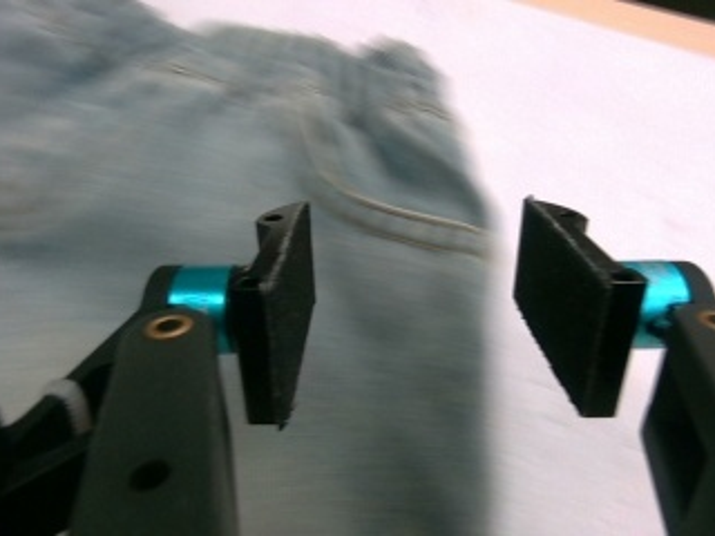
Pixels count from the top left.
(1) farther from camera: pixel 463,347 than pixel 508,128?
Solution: nope
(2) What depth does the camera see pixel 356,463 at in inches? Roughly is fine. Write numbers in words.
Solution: five inches
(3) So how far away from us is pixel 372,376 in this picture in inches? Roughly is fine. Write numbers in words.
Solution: six inches
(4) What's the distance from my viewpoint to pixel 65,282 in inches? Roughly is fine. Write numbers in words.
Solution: seven inches
